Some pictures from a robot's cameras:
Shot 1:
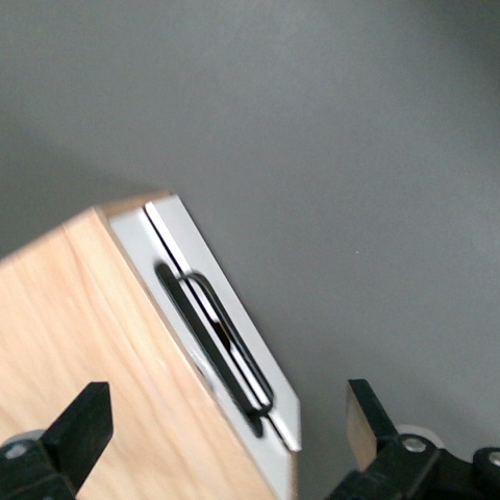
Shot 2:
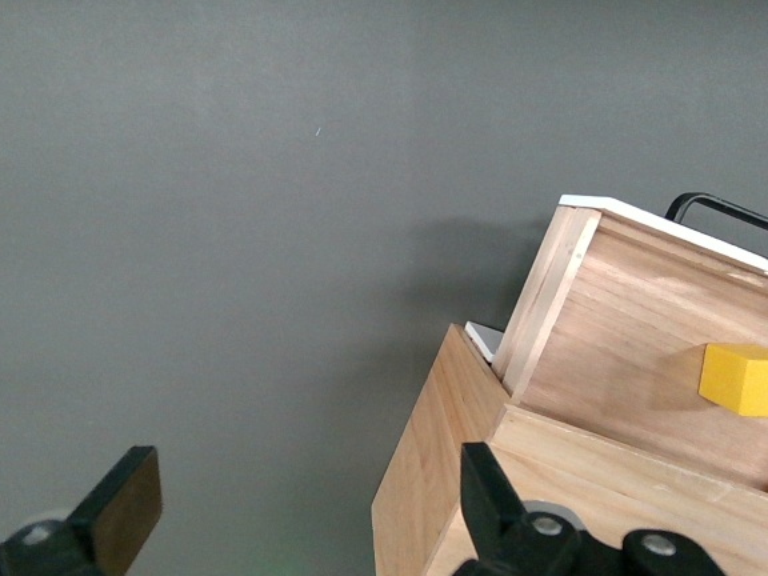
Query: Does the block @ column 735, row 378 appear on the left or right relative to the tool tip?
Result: right
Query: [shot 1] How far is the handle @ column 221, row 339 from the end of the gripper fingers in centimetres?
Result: 25.8
